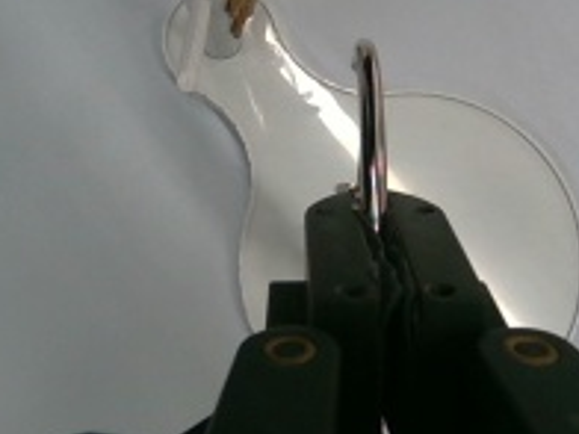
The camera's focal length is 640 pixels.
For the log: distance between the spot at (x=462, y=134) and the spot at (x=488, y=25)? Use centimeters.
6.2
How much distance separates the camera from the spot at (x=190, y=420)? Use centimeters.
31.7
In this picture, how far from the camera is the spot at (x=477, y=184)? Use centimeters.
31.3
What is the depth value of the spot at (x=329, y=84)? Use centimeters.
31.9
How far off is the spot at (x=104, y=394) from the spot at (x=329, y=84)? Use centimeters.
18.9
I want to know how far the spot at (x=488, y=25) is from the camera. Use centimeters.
32.7
